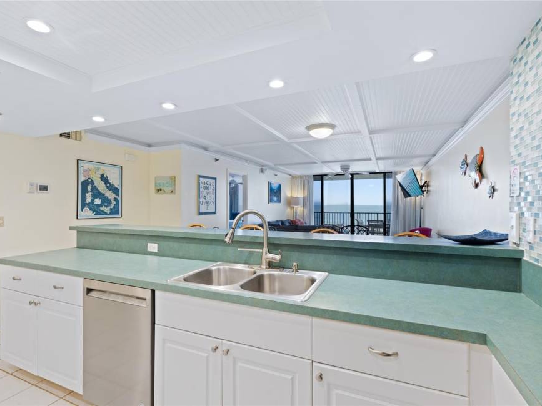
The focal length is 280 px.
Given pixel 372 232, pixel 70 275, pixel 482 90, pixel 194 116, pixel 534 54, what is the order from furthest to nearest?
pixel 372 232
pixel 194 116
pixel 482 90
pixel 70 275
pixel 534 54

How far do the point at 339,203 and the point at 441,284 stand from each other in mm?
8655

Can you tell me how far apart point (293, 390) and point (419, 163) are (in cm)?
714

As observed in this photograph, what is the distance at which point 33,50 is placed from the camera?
67.5 inches

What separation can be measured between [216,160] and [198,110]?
2.48 m

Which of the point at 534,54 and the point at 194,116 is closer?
the point at 534,54

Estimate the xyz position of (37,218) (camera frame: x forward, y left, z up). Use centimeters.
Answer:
(337, 283, -19)

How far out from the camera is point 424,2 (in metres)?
1.16

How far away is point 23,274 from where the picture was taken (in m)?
2.03

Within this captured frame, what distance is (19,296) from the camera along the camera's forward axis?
2.04m

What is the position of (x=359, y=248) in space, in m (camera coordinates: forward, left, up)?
(1.68, -0.53, -0.28)

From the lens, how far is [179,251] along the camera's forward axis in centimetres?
221

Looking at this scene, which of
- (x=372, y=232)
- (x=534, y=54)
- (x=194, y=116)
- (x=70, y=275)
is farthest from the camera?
(x=372, y=232)

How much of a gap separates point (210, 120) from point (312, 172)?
19.3ft

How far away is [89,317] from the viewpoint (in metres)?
1.75

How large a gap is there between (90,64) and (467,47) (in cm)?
230

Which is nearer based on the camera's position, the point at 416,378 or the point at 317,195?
the point at 416,378

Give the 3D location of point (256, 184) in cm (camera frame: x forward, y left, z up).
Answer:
(740, 38, 49)

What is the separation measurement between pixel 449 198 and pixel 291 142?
9.29ft

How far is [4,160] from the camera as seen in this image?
10.0 ft

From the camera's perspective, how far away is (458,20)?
125 cm

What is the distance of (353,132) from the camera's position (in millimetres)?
4103
